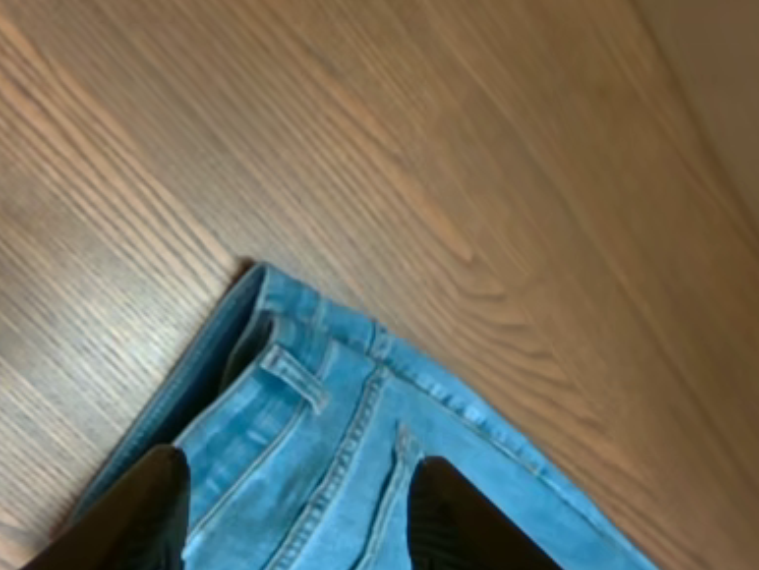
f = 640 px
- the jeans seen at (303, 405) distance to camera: 0.32 m.
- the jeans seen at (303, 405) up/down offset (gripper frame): 0.14 m down.
